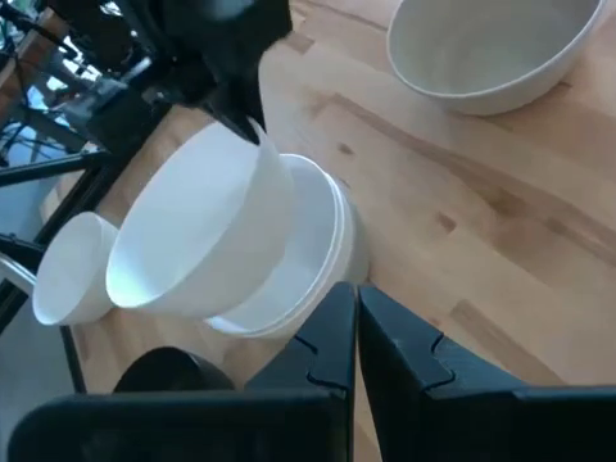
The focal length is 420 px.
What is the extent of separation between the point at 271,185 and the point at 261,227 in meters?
0.029

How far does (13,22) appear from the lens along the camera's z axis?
1521 mm

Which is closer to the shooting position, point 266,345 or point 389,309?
point 389,309

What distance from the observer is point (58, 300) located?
23.77 inches

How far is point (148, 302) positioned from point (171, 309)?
1.5 centimetres

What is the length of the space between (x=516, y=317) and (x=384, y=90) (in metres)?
0.271

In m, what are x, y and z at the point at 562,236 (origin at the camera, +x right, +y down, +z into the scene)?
(0.188, 0.004, 0.299)

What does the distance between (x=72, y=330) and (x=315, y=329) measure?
2.184ft

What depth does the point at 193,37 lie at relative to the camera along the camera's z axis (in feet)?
0.783

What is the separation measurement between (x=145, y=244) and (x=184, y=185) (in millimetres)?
56

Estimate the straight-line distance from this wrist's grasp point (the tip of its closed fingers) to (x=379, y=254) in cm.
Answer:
27.8

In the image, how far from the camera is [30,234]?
783 millimetres

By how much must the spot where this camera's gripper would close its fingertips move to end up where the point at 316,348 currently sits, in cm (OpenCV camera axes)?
(-1.3, 0.1, -3.9)

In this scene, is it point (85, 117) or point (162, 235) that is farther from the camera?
point (162, 235)

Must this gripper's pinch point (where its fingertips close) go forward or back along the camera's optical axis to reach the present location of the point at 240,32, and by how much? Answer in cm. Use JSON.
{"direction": "forward", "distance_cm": 11.3}

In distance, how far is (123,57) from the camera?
1.981 feet

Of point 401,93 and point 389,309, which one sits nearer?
point 389,309

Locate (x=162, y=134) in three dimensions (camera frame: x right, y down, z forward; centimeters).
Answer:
(-23.5, -15.7, 68.3)

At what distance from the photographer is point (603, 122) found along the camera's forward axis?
1.013 ft

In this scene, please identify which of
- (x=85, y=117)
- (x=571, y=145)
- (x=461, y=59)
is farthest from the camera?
(x=461, y=59)

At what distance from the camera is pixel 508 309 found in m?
0.303

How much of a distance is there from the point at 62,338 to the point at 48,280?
0.092 meters

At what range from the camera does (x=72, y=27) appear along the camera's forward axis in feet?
1.805

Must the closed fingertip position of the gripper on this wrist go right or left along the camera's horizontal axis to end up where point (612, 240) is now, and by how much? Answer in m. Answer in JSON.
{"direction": "right", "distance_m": 0.197}

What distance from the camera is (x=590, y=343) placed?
0.267 meters

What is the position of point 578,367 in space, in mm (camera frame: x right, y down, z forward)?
(179, 91, 267)

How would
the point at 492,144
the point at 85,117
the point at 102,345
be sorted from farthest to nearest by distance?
the point at 102,345, the point at 492,144, the point at 85,117
